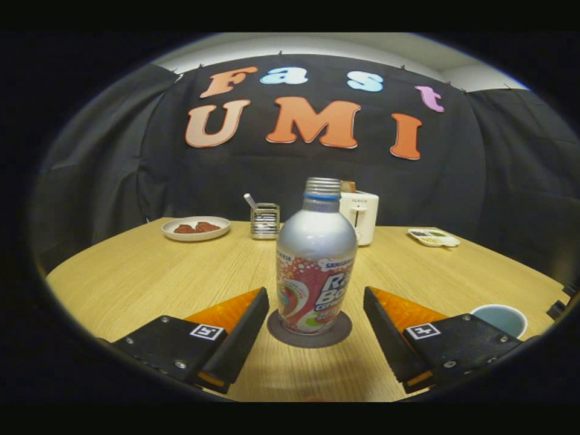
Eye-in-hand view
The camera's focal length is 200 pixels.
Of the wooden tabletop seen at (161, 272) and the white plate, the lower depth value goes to the wooden tabletop.
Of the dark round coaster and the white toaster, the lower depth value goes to the dark round coaster.
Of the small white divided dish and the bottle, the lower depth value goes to the bottle.
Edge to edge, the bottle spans 61 mm.
